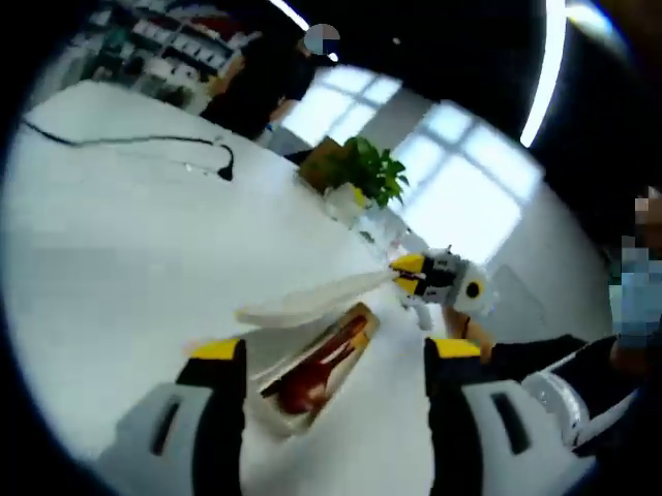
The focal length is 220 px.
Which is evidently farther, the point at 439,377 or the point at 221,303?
the point at 221,303

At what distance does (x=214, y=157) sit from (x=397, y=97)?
317.4 cm

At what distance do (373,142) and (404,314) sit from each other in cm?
276.7

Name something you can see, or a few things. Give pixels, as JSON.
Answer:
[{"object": "big white table", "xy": [124, 258]}]

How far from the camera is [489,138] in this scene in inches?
79.71

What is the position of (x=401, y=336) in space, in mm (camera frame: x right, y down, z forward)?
(130, 182, 396)

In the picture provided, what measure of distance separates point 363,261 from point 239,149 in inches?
22.31

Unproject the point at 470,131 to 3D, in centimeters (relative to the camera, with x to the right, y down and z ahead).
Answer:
(172.7, -148.2, 214.5)

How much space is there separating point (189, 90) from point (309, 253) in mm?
2790

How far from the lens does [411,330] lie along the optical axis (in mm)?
458

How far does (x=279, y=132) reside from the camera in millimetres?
2183

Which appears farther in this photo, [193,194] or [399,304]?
[399,304]

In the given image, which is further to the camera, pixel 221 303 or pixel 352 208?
pixel 352 208

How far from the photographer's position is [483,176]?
6.856ft

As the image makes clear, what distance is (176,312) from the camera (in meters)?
0.13

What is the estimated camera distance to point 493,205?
6.652 ft

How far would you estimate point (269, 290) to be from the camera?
23.7 cm

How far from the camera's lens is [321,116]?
10.498ft
